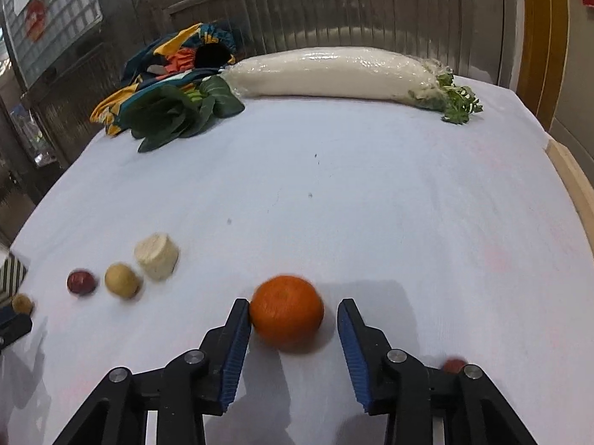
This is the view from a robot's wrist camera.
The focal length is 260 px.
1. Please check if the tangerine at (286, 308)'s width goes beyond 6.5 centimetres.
No
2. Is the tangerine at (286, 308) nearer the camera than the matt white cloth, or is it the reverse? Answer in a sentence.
Out of the tangerine at (286, 308) and the matt white cloth, closest to the camera is the tangerine.
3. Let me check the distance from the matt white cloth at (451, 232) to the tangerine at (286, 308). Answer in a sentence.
The segment joining the matt white cloth at (451, 232) and the tangerine at (286, 308) has a length of 12.0 centimetres.
